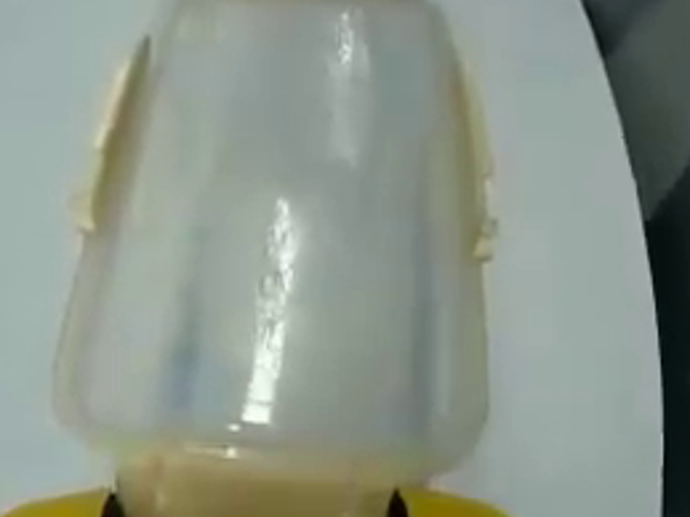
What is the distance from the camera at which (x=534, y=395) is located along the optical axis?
0.761 feet

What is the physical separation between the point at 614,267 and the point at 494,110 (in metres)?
0.110

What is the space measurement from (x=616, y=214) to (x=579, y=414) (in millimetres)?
110

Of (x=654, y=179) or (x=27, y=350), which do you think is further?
(x=654, y=179)

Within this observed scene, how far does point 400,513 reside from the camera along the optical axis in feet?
0.333

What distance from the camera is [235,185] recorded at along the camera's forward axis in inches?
7.45

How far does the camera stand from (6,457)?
208 mm

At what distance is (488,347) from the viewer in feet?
0.793

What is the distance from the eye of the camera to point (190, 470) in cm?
10.9

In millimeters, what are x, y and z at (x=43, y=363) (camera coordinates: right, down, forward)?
(-135, 50, 228)

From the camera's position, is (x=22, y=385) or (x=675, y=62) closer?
(x=22, y=385)

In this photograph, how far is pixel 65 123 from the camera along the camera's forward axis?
0.290m

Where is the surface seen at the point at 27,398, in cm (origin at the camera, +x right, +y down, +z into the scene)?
(-14.1, 6.6, 22.1)

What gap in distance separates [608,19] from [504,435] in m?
0.307

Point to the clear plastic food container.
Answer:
(275, 222)

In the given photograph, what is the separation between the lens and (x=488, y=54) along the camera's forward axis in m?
0.326

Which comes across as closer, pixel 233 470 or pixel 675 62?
pixel 233 470

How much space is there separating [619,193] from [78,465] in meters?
0.299

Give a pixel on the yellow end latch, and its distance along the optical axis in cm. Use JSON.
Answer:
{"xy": [251, 502], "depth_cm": 10.9}
